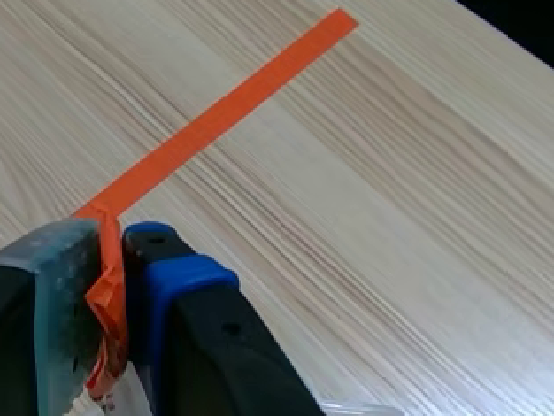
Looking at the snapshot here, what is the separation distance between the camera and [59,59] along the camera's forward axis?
18.00 inches

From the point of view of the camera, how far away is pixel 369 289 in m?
0.406

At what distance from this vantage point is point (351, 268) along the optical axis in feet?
1.348

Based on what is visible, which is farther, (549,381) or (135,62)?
(135,62)

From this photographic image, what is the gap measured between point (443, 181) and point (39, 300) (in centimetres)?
36.9

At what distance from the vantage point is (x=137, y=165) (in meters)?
0.426

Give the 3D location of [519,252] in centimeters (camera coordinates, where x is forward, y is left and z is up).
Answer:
(42.5, -13.9, -2.6)

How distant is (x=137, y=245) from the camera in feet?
0.380

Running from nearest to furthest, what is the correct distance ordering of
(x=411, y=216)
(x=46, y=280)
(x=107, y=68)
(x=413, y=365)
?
(x=46, y=280) → (x=413, y=365) → (x=411, y=216) → (x=107, y=68)

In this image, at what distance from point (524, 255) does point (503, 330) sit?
0.049m

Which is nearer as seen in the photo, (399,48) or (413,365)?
(413,365)

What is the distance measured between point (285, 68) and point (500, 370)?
0.228 metres

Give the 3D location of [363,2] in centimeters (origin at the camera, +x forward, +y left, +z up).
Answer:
(49.8, -5.9, 14.2)

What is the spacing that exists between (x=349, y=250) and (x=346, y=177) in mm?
48

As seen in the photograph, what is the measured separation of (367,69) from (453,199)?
104 millimetres

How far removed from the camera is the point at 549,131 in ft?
1.519

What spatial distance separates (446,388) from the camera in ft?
1.265

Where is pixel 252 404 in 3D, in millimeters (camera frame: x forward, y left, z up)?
(75, 3, -21)

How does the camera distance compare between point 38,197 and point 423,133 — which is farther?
point 423,133

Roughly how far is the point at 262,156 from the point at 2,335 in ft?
1.166

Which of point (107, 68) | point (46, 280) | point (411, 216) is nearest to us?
point (46, 280)

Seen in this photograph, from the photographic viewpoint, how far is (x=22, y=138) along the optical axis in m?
0.428

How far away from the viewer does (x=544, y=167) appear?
1.479 feet
